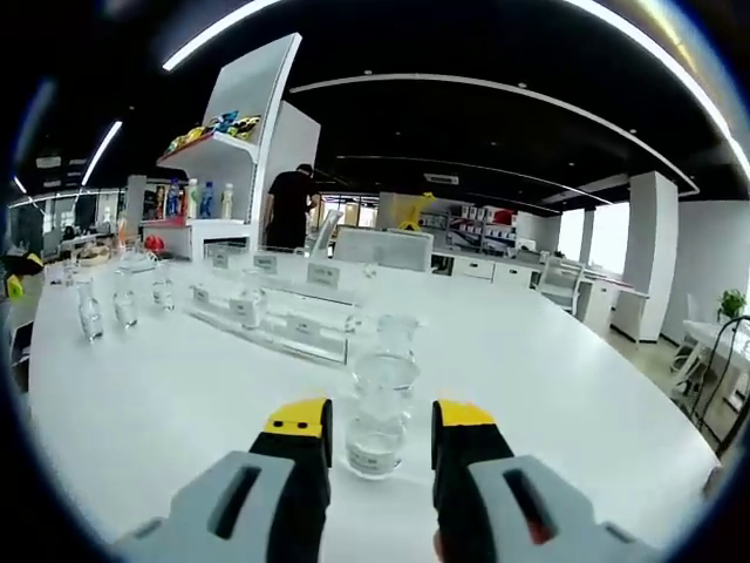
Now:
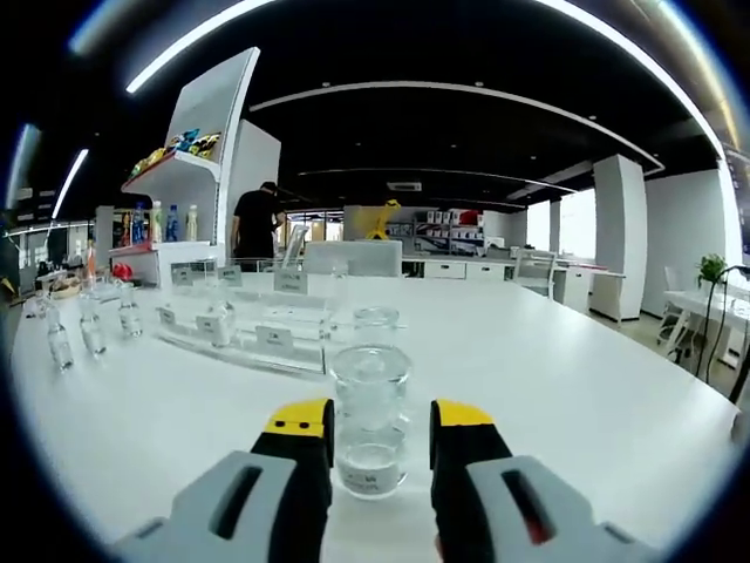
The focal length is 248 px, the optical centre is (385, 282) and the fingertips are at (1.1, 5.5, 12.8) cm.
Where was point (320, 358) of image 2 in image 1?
[343, 349]
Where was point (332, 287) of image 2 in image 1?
[361, 283]
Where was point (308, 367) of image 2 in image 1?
[331, 357]
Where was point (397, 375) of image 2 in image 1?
[405, 383]
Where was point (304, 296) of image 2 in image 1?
[334, 290]
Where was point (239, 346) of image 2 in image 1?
[269, 329]
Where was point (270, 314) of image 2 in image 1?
[299, 301]
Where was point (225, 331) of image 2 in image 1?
[256, 314]
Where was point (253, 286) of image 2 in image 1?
[287, 274]
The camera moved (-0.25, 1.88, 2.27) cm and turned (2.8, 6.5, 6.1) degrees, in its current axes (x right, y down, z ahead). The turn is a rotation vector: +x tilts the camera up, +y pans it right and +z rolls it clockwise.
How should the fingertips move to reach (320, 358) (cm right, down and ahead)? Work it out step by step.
Same point in image 1: (343, 349)
Lens distortion: too large to triangulate
Depth ≈ 26.4 cm
Right of the camera ≈ -7.3 cm
Down from the camera ≈ 8.6 cm
From the fingertips = (right, down, depth) − fingertips = (-7.3, 8.6, 26.4) − (1.1, 5.5, 12.8) = (-8.4, 3.1, 13.6) cm
Between the fingers? no
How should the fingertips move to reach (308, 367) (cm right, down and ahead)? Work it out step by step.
Same point in image 1: (331, 357)
Lens distortion: too large to triangulate
Depth ≈ 26.2 cm
Right of the camera ≈ -8.7 cm
Down from the camera ≈ 9.7 cm
From the fingertips = (right, down, depth) − fingertips = (-8.7, 9.7, 26.2) − (1.1, 5.5, 12.8) = (-9.8, 4.2, 13.4) cm
Between the fingers? no
